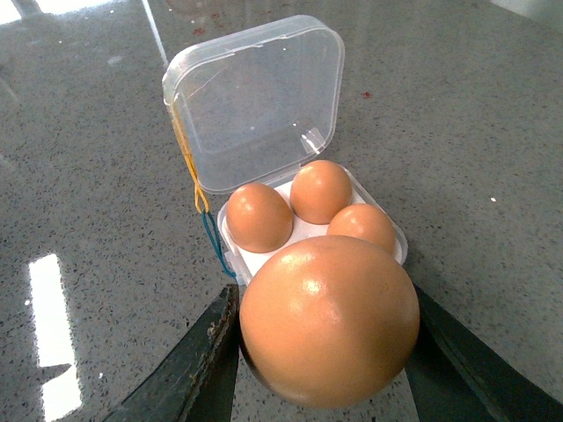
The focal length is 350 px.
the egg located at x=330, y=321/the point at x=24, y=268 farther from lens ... The point at x=24, y=268.
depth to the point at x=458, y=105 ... 355 millimeters.
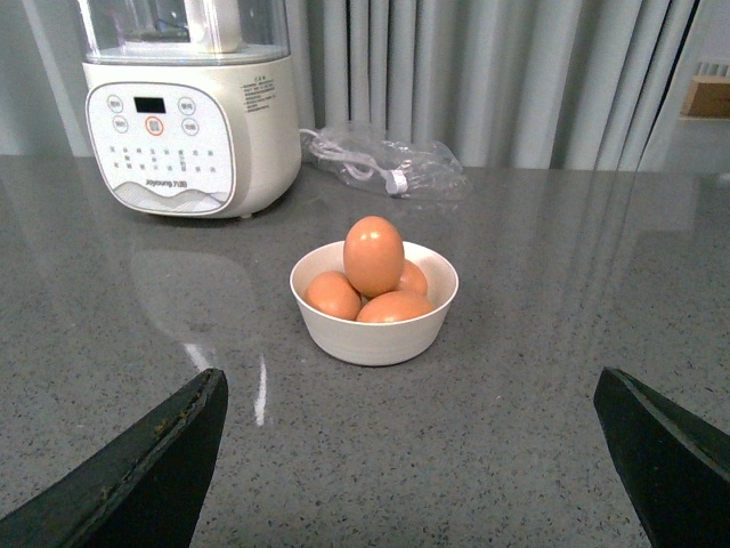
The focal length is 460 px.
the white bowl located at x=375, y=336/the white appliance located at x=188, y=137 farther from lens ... The white appliance.
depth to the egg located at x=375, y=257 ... 305 millimeters.
